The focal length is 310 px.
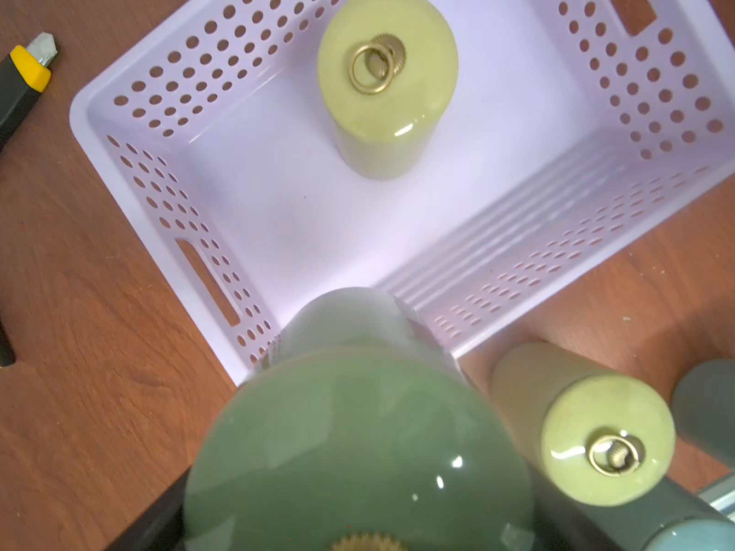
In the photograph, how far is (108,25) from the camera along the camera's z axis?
26.4cm

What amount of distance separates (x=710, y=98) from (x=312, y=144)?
262 millimetres

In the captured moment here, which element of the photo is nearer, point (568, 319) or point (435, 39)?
point (435, 39)

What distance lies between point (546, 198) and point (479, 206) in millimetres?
56

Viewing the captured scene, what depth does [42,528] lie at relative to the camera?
0.29 m

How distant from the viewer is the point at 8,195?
0.27 metres

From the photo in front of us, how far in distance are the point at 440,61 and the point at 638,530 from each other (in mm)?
302

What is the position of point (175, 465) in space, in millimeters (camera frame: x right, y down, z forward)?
(-182, 168, 282)

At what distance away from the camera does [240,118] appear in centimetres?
26.5

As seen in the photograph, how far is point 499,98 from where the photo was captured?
0.26m

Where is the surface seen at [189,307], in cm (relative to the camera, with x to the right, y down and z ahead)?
(-11.4, 1.9, 19.3)

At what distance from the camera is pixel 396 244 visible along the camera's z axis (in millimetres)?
269

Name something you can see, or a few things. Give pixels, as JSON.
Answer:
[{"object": "dark green tea canister", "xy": [355, 444]}]

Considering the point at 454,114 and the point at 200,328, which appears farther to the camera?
the point at 454,114

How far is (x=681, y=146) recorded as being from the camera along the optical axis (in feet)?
0.71

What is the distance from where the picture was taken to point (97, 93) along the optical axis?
189 mm

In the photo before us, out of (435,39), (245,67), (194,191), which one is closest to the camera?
(435,39)
